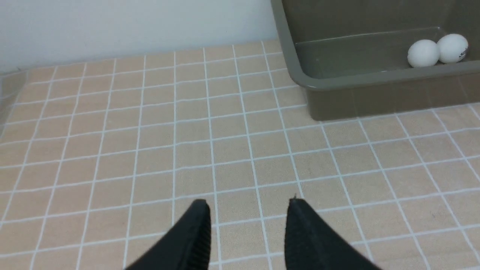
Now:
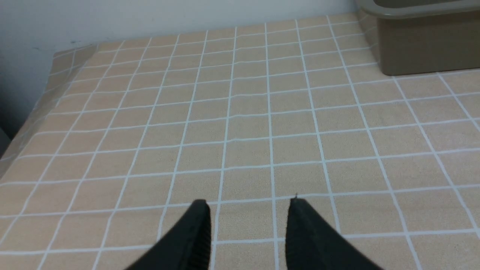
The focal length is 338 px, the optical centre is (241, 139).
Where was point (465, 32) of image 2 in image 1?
[379, 92]
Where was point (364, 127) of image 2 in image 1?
[295, 179]
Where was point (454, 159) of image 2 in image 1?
[366, 213]
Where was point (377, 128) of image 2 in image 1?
[306, 180]
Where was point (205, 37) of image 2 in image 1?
[144, 65]
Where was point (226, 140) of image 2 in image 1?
[174, 197]
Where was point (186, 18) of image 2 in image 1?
[123, 44]
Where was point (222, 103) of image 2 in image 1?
[167, 152]
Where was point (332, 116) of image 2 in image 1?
[268, 167]
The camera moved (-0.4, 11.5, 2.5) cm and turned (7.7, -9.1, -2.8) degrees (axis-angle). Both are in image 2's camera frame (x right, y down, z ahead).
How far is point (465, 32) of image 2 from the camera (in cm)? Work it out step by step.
Match in image 1: (379, 92)
Lens distortion: small
With the camera's turn undone = (379, 92) rotated by (-7.7, 9.1, 2.8) degrees = (446, 144)
Shift in y = 144 − 32 = 112 px
Pixels from centre = 144 − 139 = 5 px
Depth = (focal length × move down − pixels from centre × move ahead) ÷ shift = (338 × 11.5 − 5 × 2.5) ÷ 112 = (3887 − 12.5) ÷ 112 = 3874.5 ÷ 112 = 34.6 cm
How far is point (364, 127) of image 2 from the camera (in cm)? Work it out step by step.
Match in image 1: (295, 179)
Lens distortion: small
With the camera's turn undone = (295, 179) rotated by (-7.7, 9.1, 2.8) degrees = (351, 233)
Shift in y = 233 − 127 = 106 px
Pixels from centre = 233 − 139 = 94 px
Depth = (focal length × move down − pixels from centre × move ahead) ÷ shift = (338 × 11.5 − 94 × 2.5) ÷ 106 = (3887 − 235) ÷ 106 = 3652 ÷ 106 = 34.5 cm
